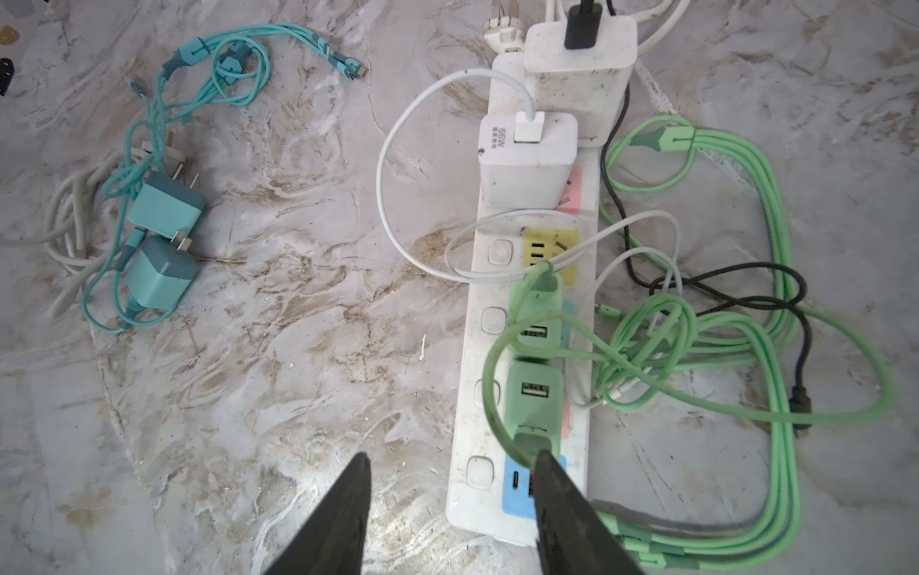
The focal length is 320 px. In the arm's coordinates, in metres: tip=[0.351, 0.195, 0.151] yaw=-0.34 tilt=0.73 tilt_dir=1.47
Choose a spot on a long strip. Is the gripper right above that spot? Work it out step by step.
Long strip: pixel (477, 433)
Going straight down, the gripper lands at: (489, 420)
Error right in the picture ~ -0.007 m
Error up in the picture ~ -0.008 m
Picture right, in the arm's axes = (cos(yaw), sin(yaw)) = (cos(-0.34), sin(-0.34)) = (0.943, -0.333)
Picture up, in the arm's axes = (-sin(yaw), cos(yaw)) = (0.333, 0.943)
Move = error right * picture right + error up * picture up = -0.007 * (0.943, -0.333) + (-0.008) * (0.333, 0.943) = (-0.009, -0.005) m
Target = tip + move = (0.351, 0.195) + (-0.009, -0.005) = (0.342, 0.190) m
Length of the move = sqrt((-0.009)**2 + (-0.005)**2) = 0.010 m
Lined up (within 0.02 m)? 0.010 < 0.02, so yes
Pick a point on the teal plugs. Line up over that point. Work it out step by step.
Teal plugs: pixel (166, 208)
Going straight down, the gripper lands at: (489, 420)
Error right in the picture ~ -0.271 m
Error up in the picture ~ 0.148 m
Picture right, in the arm's axes = (cos(yaw), sin(yaw)) = (cos(-0.34), sin(-0.34)) = (0.943, -0.333)
Picture up, in the arm's axes = (-sin(yaw), cos(yaw)) = (0.333, 0.943)
Move = error right * picture right + error up * picture up = -0.271 * (0.943, -0.333) + 0.148 * (0.333, 0.943) = (-0.206, 0.230) m
Target = tip + move = (0.351, 0.195) + (-0.206, 0.230) = (0.145, 0.425) m
Length of the move = sqrt((-0.206)**2 + 0.230**2) = 0.309 m
Lined up before moving (within 0.02 m)? 0.309 >= 0.02, so no
